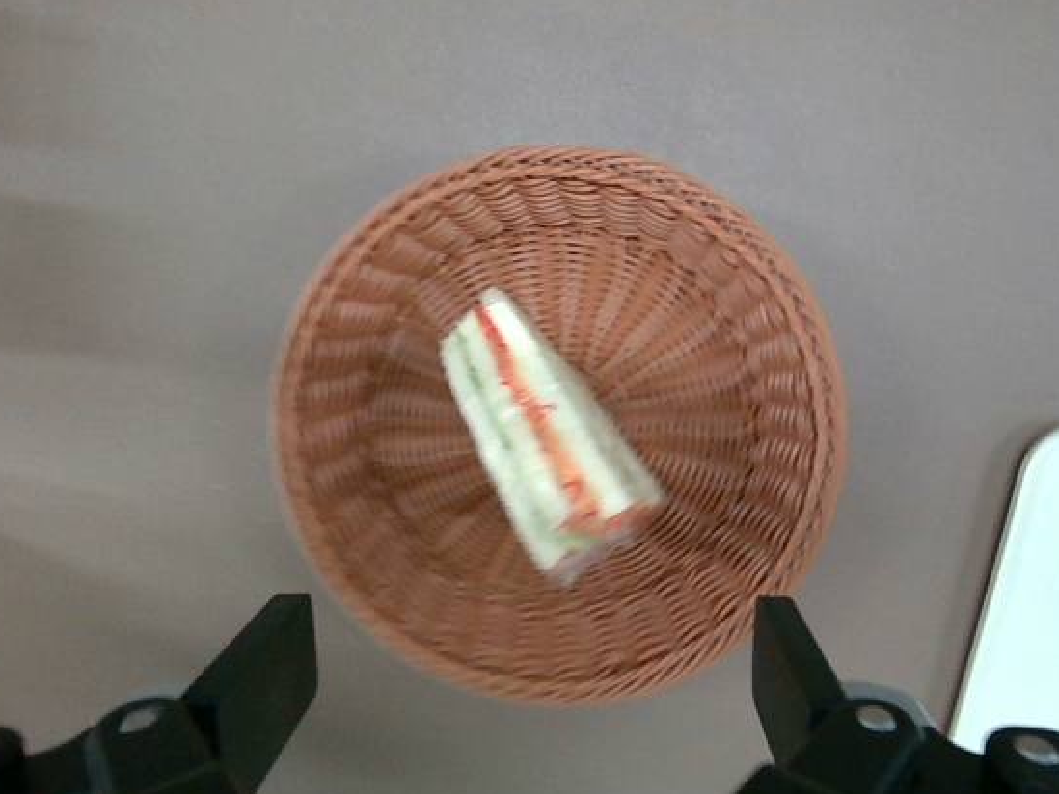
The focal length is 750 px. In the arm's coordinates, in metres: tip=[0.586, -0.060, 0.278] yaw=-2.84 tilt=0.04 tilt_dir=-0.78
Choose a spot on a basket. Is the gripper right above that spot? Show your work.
Basket: pixel (735, 309)
Going straight down, the gripper lands at: (573, 439)
Gap right in the image ~ 0.084 m
Gap up in the image ~ 0.052 m
Image right, in the arm's axes = (cos(yaw), sin(yaw)) = (cos(-2.84), sin(-2.84)) = (-0.955, -0.297)
Image up, in the arm's axes = (-sin(yaw), cos(yaw)) = (0.297, -0.955)
Move = gap right * image right + gap up * image up = 0.084 * (-0.955, -0.297) + 0.052 * (0.297, -0.955) = (-0.065, -0.075) m
Target = tip + move = (0.586, -0.060) + (-0.065, -0.075) = (0.521, -0.135) m
Distance to move = sqrt((-0.065)**2 + (-0.075)**2) = 0.099 m
Lined up (within 0.02 m)? 0.099 >= 0.02, so no
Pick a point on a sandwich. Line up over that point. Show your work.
Sandwich: pixel (543, 434)
Going straight down, the gripper lands at: (573, 439)
Gap right in the image ~ -0.014 m
Gap up in the image ~ 0.001 m
Image right, in the arm's axes = (cos(yaw), sin(yaw)) = (cos(-2.84), sin(-2.84)) = (-0.955, -0.297)
Image up, in the arm's axes = (-sin(yaw), cos(yaw)) = (0.297, -0.955)
Move = gap right * image right + gap up * image up = -0.014 * (-0.955, -0.297) + 0.001 * (0.297, -0.955) = (0.014, 0.003) m
Target = tip + move = (0.586, -0.060) + (0.014, 0.003) = (0.600, -0.057) m
Distance to move = sqrt(0.014**2 + 0.003**2) = 0.014 m
Lined up to begin with (within 0.02 m)? 0.014 < 0.02, so yes
